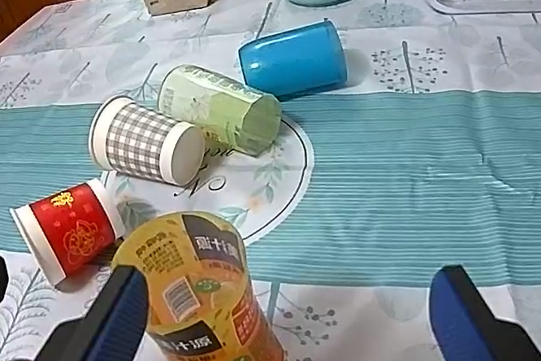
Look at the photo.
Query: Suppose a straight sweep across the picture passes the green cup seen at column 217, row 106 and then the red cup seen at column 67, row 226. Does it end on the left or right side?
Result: left
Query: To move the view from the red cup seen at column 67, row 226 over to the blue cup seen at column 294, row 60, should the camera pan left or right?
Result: right
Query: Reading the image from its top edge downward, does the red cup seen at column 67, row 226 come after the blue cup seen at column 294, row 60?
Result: yes
